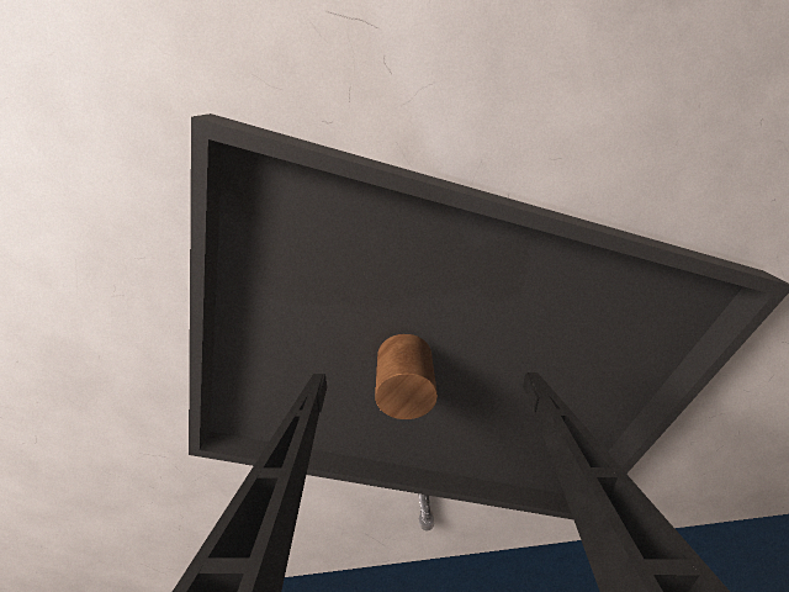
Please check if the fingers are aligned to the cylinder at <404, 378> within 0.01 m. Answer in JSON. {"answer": false}
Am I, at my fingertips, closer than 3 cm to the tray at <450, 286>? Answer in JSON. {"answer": false}
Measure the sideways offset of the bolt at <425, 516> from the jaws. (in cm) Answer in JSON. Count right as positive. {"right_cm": 1.1}
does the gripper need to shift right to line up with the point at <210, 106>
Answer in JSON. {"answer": false}
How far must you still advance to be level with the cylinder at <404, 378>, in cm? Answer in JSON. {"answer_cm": 2.3}
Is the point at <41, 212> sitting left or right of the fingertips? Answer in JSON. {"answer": "left"}
